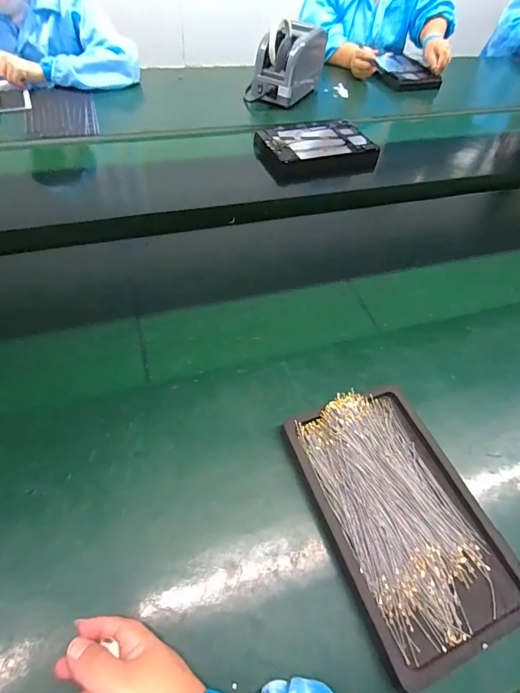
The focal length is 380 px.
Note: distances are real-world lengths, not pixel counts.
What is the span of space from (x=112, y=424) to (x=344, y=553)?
279 mm

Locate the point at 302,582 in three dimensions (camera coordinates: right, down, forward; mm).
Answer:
(40, 220, 351)

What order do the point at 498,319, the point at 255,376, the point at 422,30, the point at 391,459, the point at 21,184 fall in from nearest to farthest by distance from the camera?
the point at 391,459, the point at 255,376, the point at 498,319, the point at 21,184, the point at 422,30

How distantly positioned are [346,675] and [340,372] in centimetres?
30.2

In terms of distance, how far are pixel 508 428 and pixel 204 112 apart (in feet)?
3.592

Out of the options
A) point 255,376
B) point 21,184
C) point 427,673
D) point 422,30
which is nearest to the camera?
point 427,673

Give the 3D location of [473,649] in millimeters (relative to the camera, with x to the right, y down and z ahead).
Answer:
(178, 253, 315)

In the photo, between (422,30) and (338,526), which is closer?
(338,526)

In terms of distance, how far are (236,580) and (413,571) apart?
16.2cm

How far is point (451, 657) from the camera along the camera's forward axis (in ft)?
1.029

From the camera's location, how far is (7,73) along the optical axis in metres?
0.821

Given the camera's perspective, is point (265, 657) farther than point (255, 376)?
No

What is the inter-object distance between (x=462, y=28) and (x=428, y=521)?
243.6 centimetres

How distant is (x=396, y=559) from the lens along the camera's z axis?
0.346 meters

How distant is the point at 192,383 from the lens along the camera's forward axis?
46.7cm

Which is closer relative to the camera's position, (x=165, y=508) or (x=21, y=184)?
(x=165, y=508)

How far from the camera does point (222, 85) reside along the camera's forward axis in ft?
3.483

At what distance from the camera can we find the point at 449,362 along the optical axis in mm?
524

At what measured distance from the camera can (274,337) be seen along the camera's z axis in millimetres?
517

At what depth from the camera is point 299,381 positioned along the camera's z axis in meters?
0.475

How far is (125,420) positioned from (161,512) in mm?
111

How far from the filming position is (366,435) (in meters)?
0.414

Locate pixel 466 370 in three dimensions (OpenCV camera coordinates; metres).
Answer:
(0.284, 0.033, 0.517)
